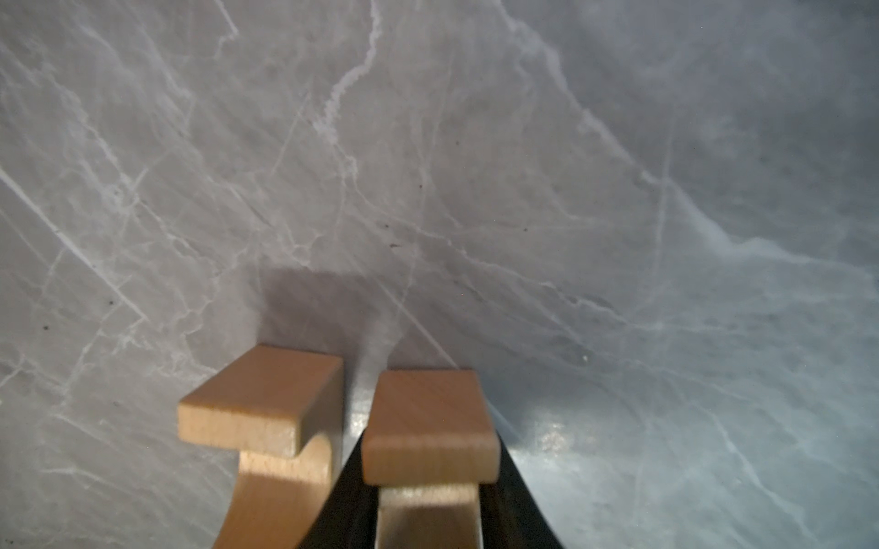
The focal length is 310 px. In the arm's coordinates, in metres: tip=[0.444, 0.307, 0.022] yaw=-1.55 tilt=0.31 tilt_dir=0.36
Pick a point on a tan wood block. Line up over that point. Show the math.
Tan wood block: pixel (431, 441)
Spot straight below the gripper: (426, 442)
Offset right in the picture: about 0.004 m
Offset up in the picture: about 0.020 m
Picture right, in the arm's axes = (cos(yaw), sin(yaw)) = (cos(-1.55), sin(-1.55)) = (0.021, -1.000)
Picture up, in the arm's axes = (-sin(yaw), cos(yaw)) = (1.000, 0.021)
Move = offset right * picture right + offset up * picture up = 0.004 * (0.021, -1.000) + 0.020 * (1.000, 0.021) = (0.020, -0.004) m
New position = tip + move = (0.444, 0.307) + (0.020, -0.004) = (0.464, 0.303) m
Length of the move = sqrt(0.020^2 + (-0.004)^2) = 0.02040 m
Lined up before moving (within 0.02 m)? 0.02040 >= 0.02, so no
